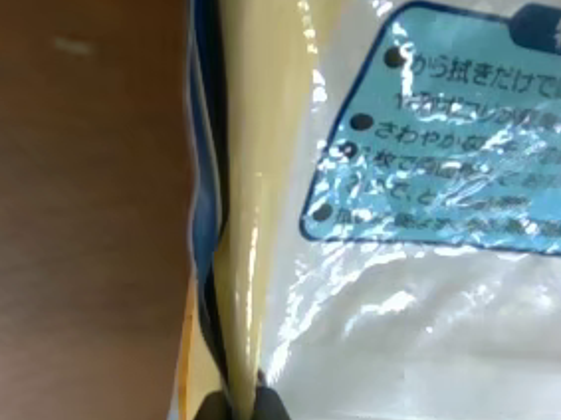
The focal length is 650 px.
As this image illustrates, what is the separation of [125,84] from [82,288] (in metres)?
0.05

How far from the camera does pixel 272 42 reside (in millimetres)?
120

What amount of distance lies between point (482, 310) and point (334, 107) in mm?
68

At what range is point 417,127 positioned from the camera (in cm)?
13.1

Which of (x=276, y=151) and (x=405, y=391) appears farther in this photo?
(x=405, y=391)

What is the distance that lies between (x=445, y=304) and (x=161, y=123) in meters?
0.08

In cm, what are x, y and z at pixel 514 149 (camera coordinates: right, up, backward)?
(4.9, 1.3, -13.8)

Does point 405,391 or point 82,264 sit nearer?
point 82,264

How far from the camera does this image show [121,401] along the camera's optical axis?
0.530 feet

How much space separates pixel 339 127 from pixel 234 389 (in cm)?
5.9

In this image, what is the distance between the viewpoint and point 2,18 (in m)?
0.12

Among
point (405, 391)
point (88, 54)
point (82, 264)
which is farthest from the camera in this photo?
point (405, 391)

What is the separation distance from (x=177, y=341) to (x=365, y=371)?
0.05 metres

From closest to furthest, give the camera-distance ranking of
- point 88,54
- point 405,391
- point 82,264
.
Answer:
point 88,54, point 82,264, point 405,391

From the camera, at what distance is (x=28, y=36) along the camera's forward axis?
0.389 ft

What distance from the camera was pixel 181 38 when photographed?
0.12 metres

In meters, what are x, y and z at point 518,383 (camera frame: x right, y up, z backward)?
(0.062, -0.045, -0.172)

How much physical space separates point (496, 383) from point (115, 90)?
0.12m

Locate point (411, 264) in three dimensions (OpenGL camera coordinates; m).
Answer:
(0.030, -0.012, -0.149)

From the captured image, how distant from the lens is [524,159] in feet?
0.46

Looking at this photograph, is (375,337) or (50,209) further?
(375,337)

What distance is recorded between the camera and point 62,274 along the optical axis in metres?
0.14

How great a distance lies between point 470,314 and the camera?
159 millimetres
